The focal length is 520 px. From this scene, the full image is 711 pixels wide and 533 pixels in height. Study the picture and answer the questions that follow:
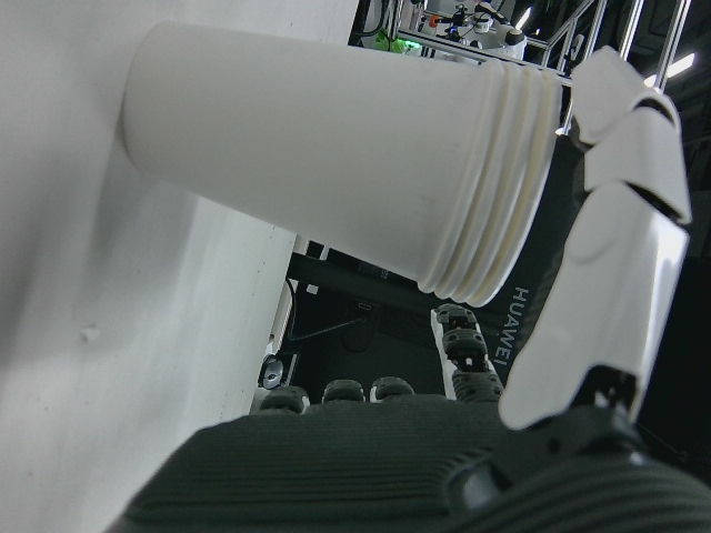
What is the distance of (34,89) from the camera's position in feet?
0.388

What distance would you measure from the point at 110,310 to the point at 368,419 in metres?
0.129

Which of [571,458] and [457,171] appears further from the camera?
[457,171]

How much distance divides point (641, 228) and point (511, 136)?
0.065 m

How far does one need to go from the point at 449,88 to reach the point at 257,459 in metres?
0.108

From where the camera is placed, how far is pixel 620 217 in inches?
3.19

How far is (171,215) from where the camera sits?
21.3cm

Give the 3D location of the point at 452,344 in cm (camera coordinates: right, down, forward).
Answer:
(3.2, 2.5, 17.1)

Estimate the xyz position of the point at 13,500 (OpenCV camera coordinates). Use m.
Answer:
(-0.104, 0.070, 0.156)

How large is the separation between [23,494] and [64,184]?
99 mm

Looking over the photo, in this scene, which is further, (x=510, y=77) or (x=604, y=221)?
(x=510, y=77)

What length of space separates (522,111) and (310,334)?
615 mm

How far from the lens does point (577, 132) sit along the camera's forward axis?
0.109 m

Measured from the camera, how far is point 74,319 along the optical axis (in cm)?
16.2

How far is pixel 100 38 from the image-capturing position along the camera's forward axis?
0.136 m

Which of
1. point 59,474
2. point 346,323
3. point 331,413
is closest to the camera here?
point 331,413

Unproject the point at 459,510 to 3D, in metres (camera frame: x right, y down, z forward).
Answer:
(0.014, 0.032, 0.069)

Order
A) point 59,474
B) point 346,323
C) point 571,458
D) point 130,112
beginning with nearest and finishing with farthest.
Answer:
point 571,458
point 130,112
point 59,474
point 346,323

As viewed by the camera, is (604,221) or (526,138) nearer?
(604,221)

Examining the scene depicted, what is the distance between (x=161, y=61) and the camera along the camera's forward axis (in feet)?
0.505

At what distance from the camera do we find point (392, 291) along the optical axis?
0.624 m

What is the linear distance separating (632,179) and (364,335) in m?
0.644

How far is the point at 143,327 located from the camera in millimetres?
216
